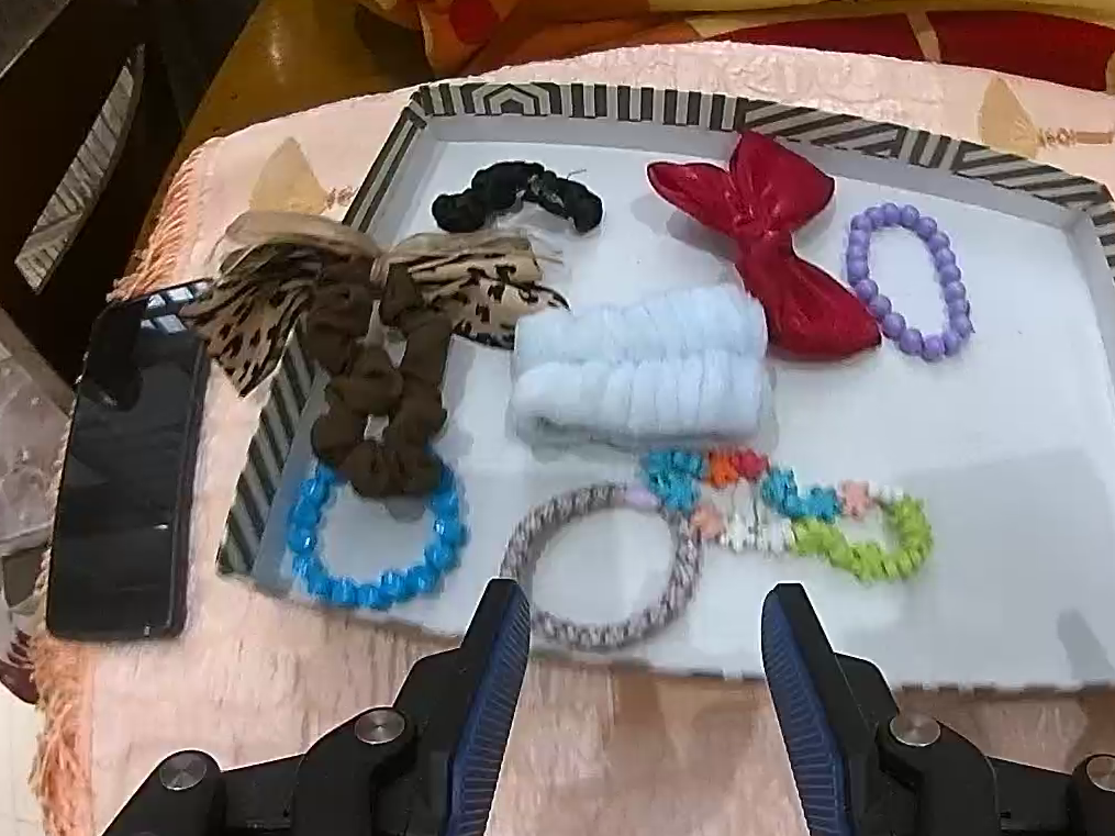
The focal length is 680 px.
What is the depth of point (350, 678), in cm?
19.5
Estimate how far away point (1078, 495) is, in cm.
22.2
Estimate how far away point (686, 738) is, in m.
0.19
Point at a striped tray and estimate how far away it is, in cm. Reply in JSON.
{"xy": [1049, 459], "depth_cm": 22.9}
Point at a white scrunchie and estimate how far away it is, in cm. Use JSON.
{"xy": [671, 365], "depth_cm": 20.2}
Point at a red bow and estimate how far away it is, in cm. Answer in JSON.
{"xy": [769, 191], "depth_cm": 25.7}
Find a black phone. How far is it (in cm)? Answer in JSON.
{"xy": [115, 583], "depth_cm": 19.6}
